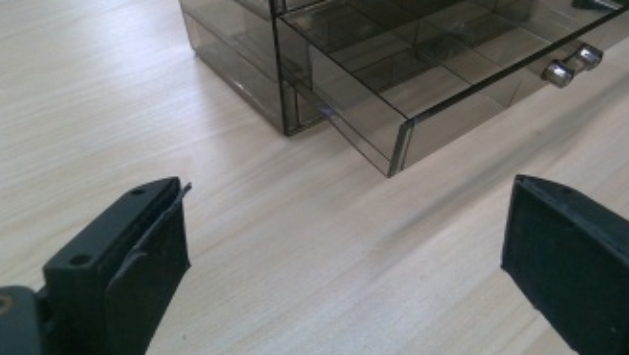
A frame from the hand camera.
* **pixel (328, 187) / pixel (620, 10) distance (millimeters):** 179
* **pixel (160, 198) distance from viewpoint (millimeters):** 87
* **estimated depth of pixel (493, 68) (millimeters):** 287
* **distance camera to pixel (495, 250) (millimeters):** 187
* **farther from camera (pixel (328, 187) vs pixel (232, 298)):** pixel (328, 187)
